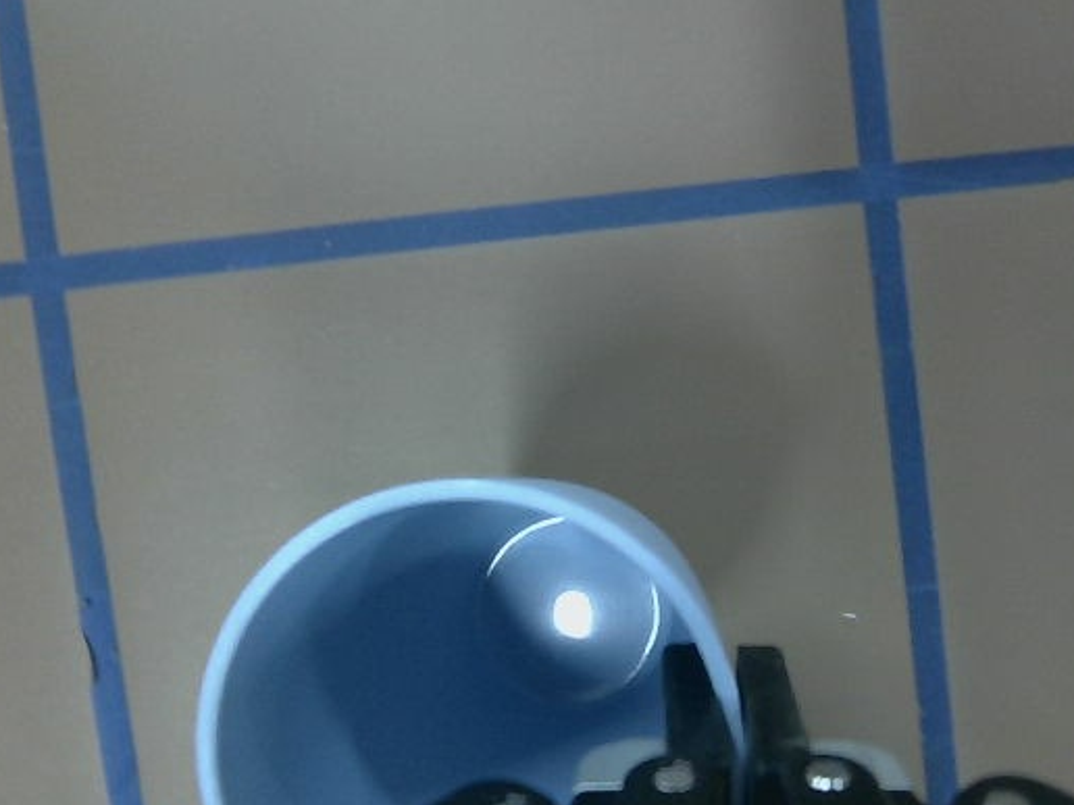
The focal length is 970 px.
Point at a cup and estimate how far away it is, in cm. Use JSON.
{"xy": [392, 683], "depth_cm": 20.6}
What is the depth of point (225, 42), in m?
0.27
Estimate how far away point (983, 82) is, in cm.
27.3
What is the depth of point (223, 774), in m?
0.16
